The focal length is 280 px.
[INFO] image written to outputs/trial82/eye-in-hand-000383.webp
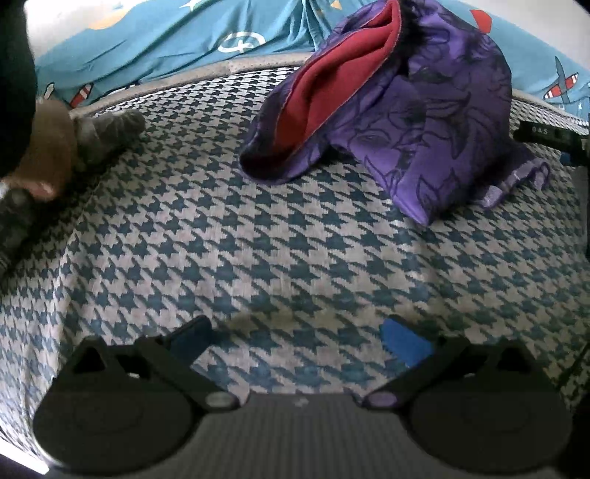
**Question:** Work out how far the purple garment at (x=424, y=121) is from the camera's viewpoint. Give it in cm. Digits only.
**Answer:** 17.7

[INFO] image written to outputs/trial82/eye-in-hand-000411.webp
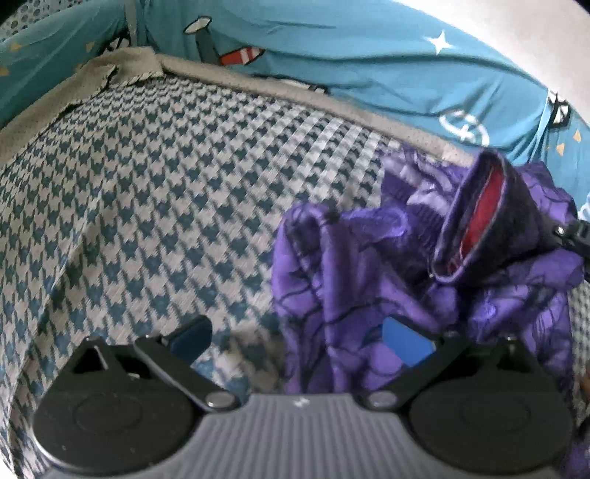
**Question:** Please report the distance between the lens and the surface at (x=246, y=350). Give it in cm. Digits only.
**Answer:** 14.8

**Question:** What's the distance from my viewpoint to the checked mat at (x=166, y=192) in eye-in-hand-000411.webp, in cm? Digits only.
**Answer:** 20.5

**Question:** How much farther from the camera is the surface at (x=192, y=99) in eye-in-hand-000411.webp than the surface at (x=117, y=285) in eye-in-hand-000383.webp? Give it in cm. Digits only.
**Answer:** 10.3

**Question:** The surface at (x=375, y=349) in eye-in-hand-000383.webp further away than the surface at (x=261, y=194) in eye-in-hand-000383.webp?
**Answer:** No.

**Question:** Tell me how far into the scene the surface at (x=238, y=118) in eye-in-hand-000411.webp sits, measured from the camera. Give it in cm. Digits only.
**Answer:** 26.8

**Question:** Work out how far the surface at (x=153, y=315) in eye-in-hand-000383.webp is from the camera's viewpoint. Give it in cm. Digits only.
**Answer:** 16.0

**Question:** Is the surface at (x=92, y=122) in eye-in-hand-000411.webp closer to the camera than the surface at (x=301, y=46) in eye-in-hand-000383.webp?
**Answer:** Yes.

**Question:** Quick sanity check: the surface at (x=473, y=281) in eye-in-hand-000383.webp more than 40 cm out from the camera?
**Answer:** No.

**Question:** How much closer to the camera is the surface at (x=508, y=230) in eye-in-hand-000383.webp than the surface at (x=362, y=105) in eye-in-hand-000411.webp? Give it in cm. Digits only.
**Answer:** 12.4

